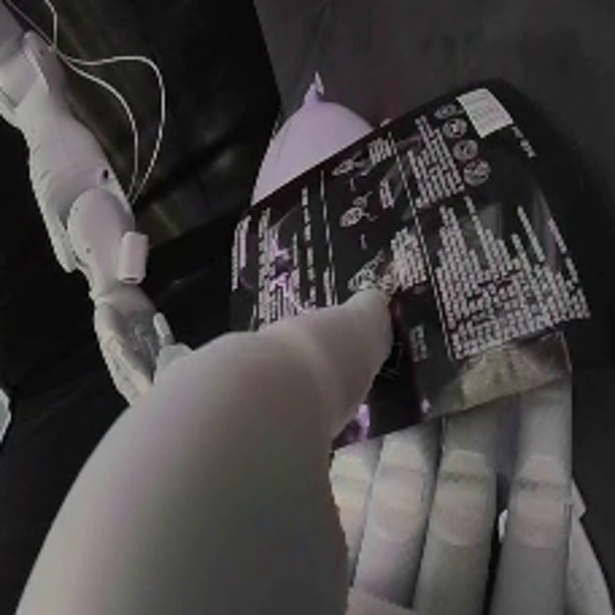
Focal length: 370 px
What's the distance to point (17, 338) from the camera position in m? Roughly 1.33 m.
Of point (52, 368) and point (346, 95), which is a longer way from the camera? Point (52, 368).
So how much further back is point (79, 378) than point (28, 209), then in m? Roughly 0.20 m.
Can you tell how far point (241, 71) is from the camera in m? Roughly 1.23 m.
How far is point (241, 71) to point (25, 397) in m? Roughly 1.50 m.
